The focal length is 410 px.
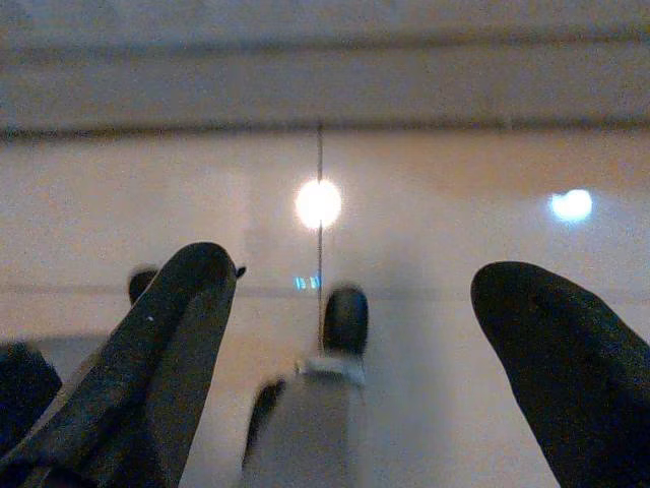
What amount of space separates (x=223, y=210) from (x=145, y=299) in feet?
1.96

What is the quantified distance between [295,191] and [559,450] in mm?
592

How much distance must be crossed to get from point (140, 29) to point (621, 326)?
38.0 cm

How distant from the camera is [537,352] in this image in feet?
0.26

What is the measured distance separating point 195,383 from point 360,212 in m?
0.57

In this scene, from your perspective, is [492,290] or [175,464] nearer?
[175,464]

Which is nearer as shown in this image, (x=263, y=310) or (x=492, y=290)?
(x=492, y=290)

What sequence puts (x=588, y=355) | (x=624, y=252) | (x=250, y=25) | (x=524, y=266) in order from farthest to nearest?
(x=624, y=252), (x=250, y=25), (x=524, y=266), (x=588, y=355)

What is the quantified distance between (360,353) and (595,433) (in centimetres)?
58.2

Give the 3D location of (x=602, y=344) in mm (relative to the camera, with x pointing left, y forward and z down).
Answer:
(-44, 66, 16)

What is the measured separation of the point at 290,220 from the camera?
650 millimetres

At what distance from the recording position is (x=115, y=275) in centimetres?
67.0

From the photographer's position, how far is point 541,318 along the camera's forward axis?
78 mm

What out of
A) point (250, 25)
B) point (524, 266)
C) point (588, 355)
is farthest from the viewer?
point (250, 25)

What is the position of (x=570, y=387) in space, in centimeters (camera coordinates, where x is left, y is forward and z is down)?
(-4.1, 7.0, 2.5)

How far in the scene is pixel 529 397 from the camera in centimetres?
8.3

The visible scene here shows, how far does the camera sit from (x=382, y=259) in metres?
0.64

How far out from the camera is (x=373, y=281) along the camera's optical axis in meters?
0.64

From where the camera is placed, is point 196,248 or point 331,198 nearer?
point 196,248

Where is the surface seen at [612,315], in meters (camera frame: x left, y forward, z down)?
(-0.050, 0.073, 0.013)

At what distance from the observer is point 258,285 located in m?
0.66

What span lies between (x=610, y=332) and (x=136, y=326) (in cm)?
7.7

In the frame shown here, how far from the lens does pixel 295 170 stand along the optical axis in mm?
646
